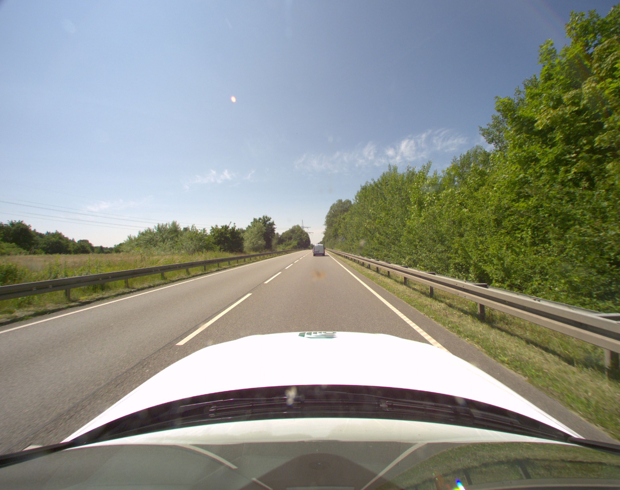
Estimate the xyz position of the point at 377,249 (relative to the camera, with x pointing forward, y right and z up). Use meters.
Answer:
(19.81, 5.40, -0.49)

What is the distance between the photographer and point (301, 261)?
2228 cm

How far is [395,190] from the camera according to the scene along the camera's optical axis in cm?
1721

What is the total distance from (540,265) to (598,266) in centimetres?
199

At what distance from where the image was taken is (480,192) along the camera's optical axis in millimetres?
8754

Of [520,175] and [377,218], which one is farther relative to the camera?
[377,218]

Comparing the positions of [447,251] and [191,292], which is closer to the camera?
[191,292]

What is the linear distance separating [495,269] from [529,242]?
1184 mm

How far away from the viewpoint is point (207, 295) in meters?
7.42

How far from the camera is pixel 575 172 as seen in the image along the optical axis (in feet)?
18.3

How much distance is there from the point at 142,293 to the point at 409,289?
8.77m

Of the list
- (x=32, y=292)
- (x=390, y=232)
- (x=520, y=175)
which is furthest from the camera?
(x=390, y=232)

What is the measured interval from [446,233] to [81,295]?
12.8 meters

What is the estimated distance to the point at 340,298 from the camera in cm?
663

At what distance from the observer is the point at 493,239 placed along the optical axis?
740cm

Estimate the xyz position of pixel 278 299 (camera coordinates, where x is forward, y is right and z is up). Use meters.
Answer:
(6.67, -1.03, -1.59)

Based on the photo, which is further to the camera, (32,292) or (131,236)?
(131,236)

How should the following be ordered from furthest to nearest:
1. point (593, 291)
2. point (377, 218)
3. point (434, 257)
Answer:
1. point (377, 218)
2. point (434, 257)
3. point (593, 291)

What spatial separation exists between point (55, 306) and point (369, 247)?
63.1 ft

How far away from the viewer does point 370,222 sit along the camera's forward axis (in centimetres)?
1952

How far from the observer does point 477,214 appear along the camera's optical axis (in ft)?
28.8

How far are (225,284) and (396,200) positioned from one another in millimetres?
12321

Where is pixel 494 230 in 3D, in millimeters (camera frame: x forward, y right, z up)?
(7606, 5891, 440)
